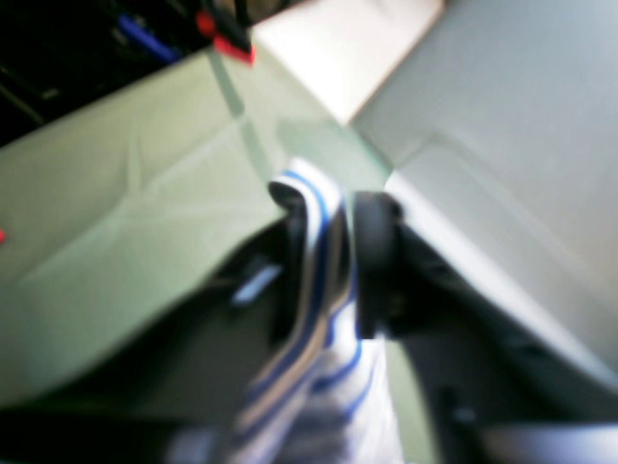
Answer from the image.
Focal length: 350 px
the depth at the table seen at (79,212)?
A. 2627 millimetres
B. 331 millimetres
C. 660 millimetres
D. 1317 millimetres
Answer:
B
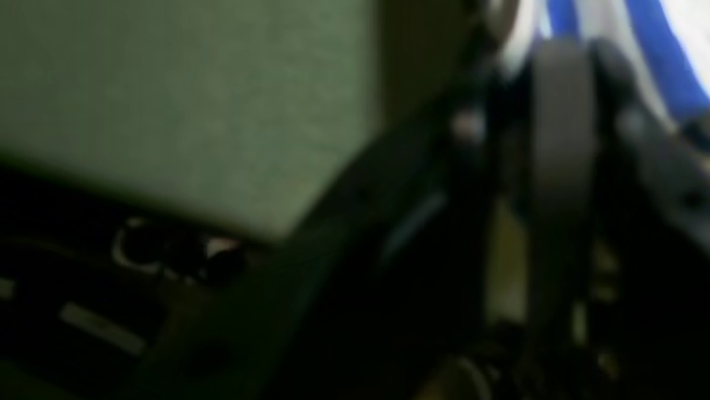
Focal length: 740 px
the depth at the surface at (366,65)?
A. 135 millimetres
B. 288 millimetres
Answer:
A
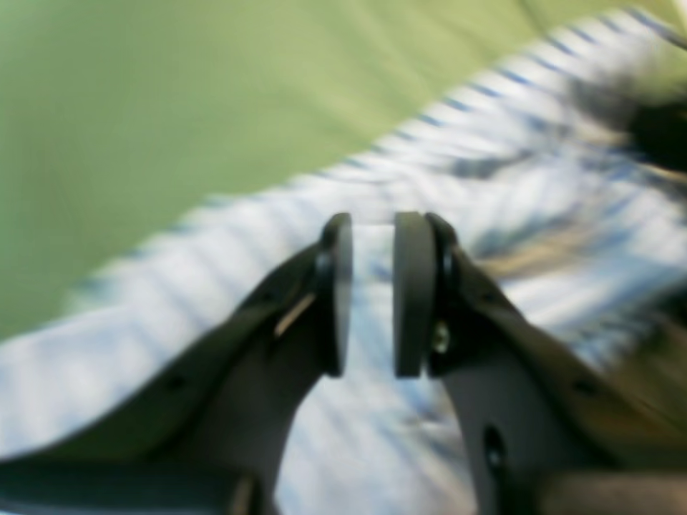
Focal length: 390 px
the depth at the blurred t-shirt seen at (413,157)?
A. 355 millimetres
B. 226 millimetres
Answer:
B
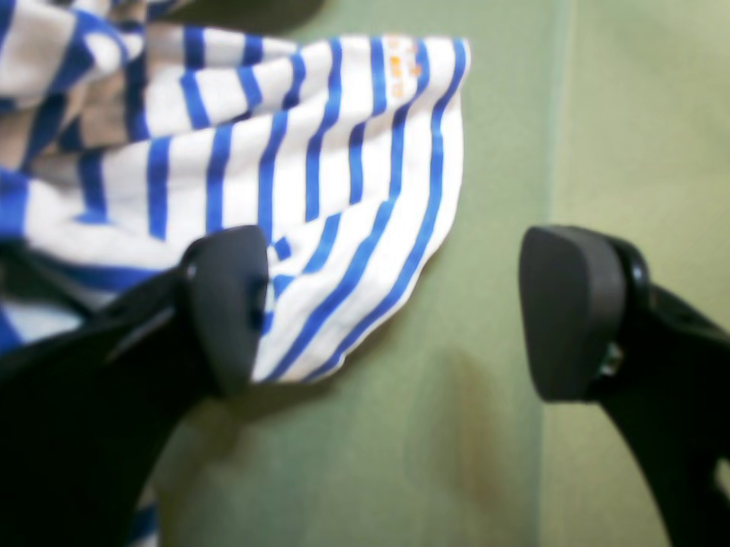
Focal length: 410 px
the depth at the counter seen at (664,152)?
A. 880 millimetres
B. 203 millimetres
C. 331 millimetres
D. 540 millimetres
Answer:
B
